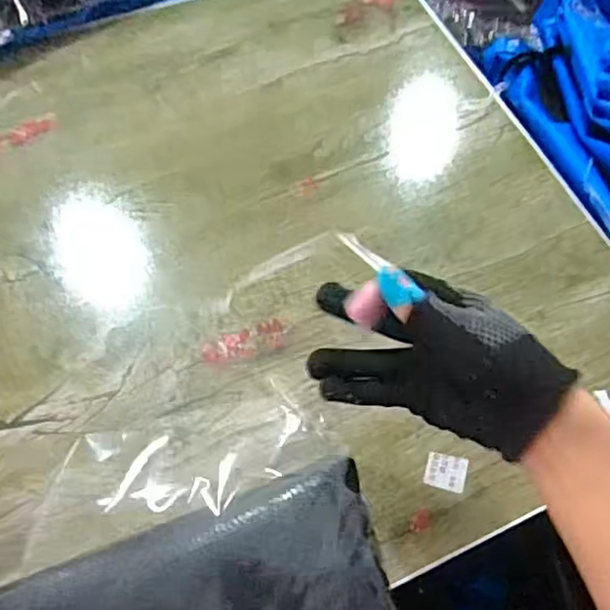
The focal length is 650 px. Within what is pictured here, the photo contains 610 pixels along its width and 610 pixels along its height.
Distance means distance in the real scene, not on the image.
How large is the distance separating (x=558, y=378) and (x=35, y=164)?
0.473 m

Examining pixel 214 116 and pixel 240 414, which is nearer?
pixel 240 414

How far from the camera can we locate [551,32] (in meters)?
0.904

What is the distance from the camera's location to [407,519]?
450 mm

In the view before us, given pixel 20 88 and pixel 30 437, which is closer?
pixel 30 437

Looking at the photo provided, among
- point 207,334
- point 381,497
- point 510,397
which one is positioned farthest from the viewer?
point 207,334

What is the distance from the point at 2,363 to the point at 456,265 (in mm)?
377

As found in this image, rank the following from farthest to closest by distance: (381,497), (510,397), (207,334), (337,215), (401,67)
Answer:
(401,67)
(337,215)
(207,334)
(381,497)
(510,397)

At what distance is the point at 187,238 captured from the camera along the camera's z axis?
569 mm

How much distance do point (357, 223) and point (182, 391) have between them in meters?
0.218

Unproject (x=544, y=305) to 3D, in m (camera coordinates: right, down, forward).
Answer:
(0.202, 0.006, 0.562)

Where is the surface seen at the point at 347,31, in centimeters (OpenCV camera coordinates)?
(4.3, -25.7, 71.7)

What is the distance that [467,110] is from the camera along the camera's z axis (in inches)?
25.88

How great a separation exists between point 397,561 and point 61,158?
443 mm

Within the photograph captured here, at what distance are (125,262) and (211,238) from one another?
74 mm

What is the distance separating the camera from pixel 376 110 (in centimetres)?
65.4

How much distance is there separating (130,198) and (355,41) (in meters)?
0.285

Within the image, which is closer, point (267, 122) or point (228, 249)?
point (228, 249)

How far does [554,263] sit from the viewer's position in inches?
22.95

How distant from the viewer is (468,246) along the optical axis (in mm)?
589

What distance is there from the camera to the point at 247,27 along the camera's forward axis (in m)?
0.709

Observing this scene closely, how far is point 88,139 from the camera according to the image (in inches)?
24.47

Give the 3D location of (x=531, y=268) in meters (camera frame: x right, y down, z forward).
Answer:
(0.195, -0.025, 0.580)
